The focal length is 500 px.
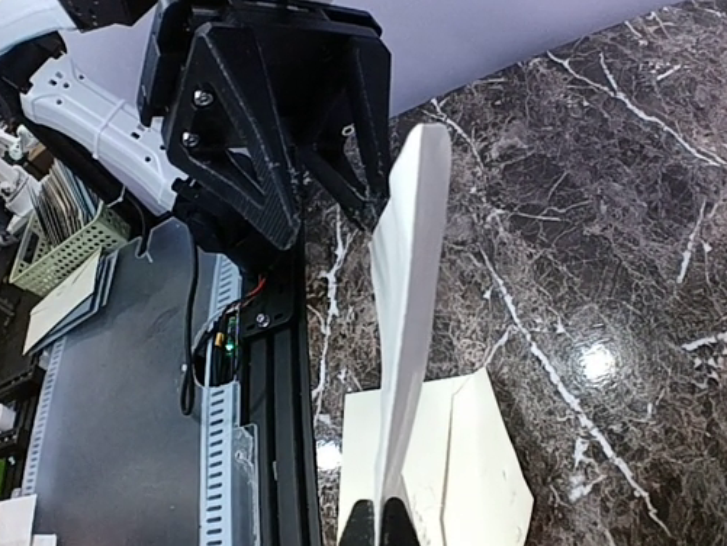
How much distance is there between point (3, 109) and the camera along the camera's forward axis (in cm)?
37.8

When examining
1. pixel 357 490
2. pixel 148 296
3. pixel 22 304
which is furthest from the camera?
pixel 22 304

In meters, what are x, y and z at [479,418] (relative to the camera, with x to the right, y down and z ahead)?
(0.083, 0.106, 0.343)

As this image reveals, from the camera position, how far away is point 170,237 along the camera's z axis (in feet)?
2.32

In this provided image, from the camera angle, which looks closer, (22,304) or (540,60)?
(540,60)

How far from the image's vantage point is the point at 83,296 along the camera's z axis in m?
0.70

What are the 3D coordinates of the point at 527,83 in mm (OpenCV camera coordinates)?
(193, -223, 537)

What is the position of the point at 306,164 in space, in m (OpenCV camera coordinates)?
(-0.026, -0.049, 0.223)

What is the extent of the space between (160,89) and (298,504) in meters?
0.32

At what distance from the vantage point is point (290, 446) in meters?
0.41

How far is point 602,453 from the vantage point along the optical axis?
11.45 inches

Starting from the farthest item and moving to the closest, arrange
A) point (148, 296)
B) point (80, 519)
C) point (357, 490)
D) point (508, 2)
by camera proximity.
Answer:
point (148, 296), point (508, 2), point (80, 519), point (357, 490)

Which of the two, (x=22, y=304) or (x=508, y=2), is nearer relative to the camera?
(x=508, y=2)

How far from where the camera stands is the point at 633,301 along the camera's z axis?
0.34m

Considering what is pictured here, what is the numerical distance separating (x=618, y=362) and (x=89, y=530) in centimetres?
55.9

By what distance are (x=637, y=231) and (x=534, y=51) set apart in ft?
1.09

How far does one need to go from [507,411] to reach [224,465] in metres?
0.26

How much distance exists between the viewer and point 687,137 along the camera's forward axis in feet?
1.28

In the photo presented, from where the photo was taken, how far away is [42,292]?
32.00 inches

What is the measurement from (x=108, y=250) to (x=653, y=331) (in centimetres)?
77.7

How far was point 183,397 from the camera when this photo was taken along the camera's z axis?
0.50 metres

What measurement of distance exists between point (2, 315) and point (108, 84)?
10.455 feet
